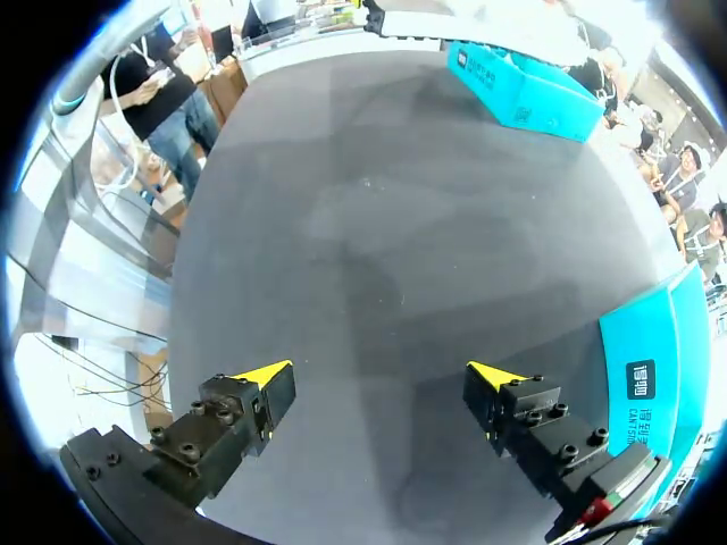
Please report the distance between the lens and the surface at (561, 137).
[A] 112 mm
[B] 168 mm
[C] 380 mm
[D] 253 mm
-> C
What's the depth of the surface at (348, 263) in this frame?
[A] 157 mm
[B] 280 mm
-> B
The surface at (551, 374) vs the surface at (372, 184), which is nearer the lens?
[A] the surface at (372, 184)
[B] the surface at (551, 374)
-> B
